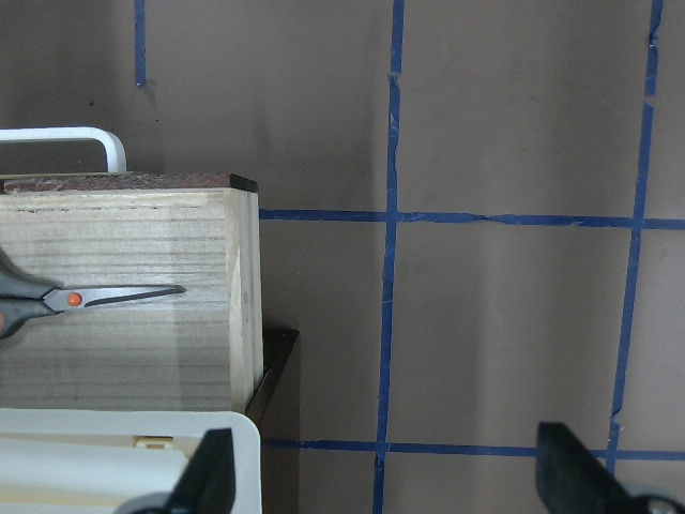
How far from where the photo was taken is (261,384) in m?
0.35

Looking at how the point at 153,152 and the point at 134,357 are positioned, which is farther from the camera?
the point at 153,152

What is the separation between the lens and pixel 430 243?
19.30 inches

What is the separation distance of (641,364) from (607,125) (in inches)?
9.44

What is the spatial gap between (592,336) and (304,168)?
331mm

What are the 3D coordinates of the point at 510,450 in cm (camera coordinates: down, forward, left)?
(20.0, 51.5, -17.1)

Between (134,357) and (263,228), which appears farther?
(263,228)

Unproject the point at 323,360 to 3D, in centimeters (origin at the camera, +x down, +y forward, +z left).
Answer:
(10.6, 50.9, 2.1)

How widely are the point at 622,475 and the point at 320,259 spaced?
38.6cm

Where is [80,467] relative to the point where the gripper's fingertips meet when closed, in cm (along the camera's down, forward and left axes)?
(4.5, 8.1, 14.0)

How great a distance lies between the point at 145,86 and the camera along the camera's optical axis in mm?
479

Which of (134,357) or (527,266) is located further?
(527,266)

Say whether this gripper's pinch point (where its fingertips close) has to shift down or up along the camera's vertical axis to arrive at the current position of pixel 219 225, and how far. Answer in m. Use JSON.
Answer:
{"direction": "up", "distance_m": 0.081}

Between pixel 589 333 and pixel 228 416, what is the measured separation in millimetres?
378

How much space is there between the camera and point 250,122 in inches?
18.92

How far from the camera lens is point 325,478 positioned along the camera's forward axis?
1.723 feet

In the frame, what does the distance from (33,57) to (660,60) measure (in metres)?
0.60

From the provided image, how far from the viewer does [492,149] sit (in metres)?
0.48

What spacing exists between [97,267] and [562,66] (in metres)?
0.44

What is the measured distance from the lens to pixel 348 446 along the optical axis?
20.45 inches

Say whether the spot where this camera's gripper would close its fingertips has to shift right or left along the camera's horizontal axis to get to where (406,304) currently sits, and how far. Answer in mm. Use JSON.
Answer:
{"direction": "right", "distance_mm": 50}

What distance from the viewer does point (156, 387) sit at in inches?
15.13

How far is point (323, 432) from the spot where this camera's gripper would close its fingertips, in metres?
0.38

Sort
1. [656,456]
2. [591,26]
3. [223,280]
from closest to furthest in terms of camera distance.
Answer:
1. [223,280]
2. [591,26]
3. [656,456]

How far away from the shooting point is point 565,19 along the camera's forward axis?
1.507 ft

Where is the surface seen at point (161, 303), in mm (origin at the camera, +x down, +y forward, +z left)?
(35, 379, 140)

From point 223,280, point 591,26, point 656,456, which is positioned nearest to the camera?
point 223,280
